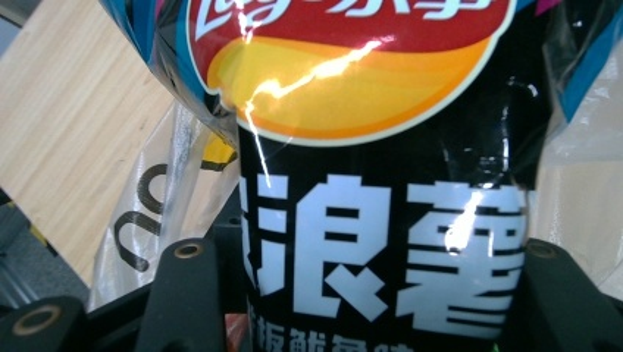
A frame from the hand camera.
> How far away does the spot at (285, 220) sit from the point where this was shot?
6.5 cm.
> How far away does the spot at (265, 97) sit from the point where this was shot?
6.3 cm.
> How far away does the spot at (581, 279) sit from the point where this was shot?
6.5 cm.
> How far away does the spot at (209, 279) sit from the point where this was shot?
6.7 cm.
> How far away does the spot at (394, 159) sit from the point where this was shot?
6.0 cm.
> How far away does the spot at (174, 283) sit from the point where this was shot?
6.5 cm.
